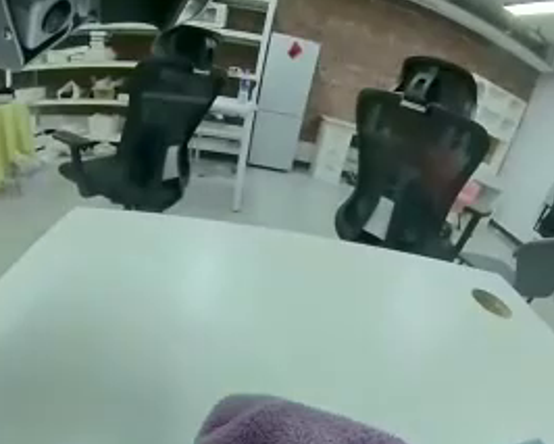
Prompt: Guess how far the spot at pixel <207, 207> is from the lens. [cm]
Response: 252 cm

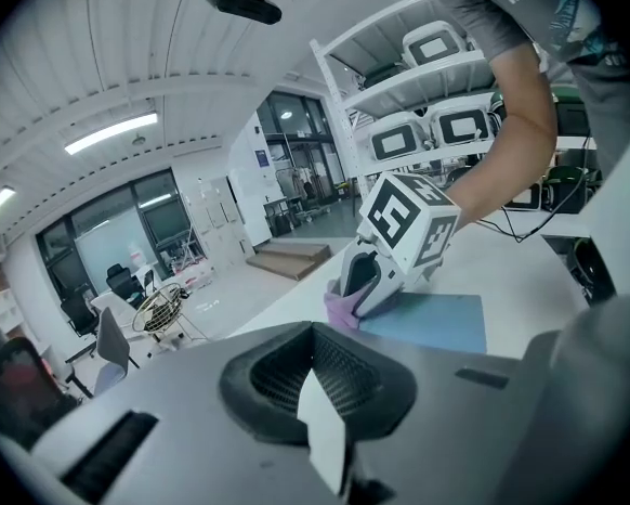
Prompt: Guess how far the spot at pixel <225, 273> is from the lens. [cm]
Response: 302 cm

